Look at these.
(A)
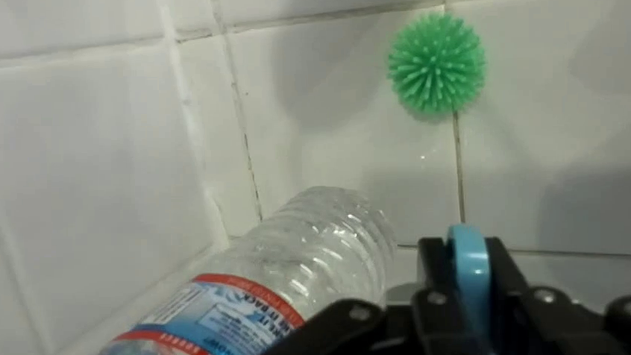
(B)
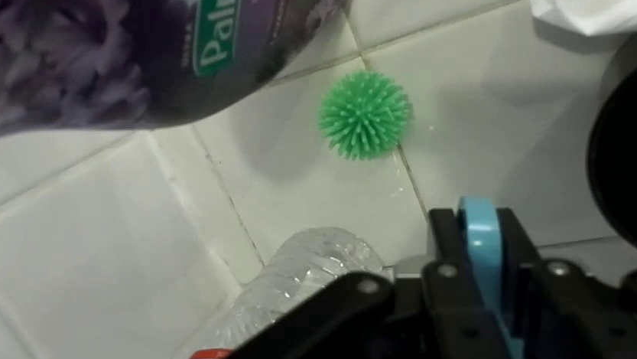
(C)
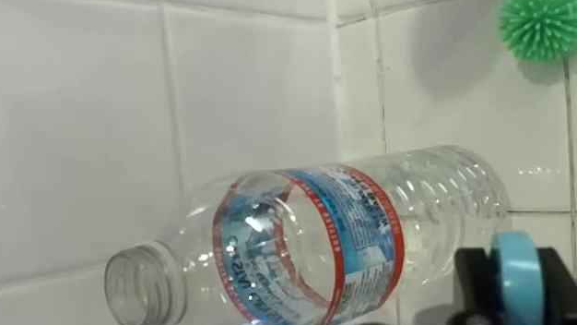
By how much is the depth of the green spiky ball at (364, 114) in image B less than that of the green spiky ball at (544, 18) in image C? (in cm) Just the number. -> 4.8
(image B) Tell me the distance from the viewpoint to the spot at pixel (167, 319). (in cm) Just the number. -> 31.5
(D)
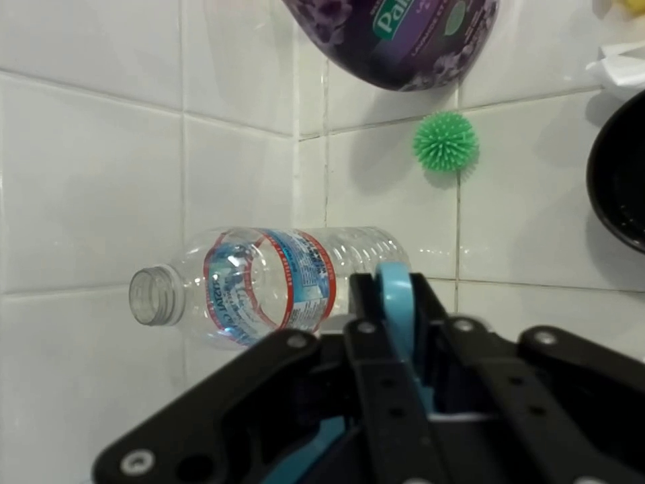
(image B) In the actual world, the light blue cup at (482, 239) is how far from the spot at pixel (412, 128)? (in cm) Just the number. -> 11.7
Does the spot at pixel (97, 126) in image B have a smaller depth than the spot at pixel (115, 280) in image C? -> Yes
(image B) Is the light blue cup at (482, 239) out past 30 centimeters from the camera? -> No
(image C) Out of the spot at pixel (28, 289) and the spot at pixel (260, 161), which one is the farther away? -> spot at pixel (260, 161)
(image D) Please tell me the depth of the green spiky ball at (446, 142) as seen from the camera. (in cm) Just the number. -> 30.7
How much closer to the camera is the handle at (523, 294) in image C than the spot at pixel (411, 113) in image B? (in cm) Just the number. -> 11.2
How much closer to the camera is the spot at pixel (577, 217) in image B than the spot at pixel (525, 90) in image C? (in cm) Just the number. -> 8.0
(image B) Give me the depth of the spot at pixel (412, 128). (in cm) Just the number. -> 25.6
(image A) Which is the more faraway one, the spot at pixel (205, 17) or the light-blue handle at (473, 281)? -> spot at pixel (205, 17)
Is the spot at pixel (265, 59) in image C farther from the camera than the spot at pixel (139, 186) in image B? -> Yes
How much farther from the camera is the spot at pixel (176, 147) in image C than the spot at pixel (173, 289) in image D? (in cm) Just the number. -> 11.6
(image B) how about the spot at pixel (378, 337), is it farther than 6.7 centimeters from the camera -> Yes
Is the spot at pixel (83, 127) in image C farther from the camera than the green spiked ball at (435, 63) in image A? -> Yes
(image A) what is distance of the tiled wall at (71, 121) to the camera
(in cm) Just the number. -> 24.3
